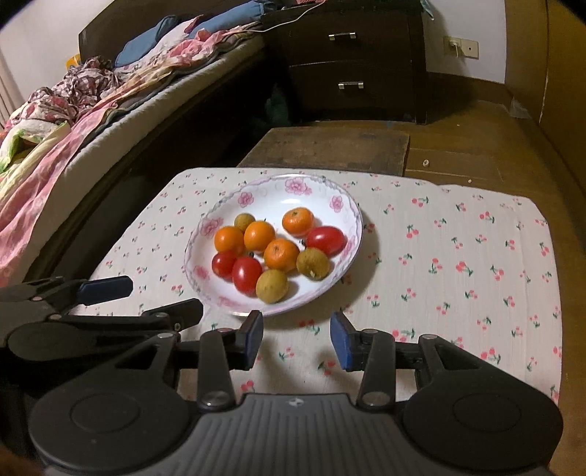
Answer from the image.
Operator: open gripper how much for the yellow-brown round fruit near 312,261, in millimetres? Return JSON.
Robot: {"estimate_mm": 31}
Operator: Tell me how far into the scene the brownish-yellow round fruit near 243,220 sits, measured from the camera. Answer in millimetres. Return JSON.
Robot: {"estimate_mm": 301}
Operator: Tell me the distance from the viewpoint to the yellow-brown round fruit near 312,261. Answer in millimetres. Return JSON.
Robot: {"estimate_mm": 240}
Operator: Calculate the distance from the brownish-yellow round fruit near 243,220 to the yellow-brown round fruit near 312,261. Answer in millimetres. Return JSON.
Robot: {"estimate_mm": 105}
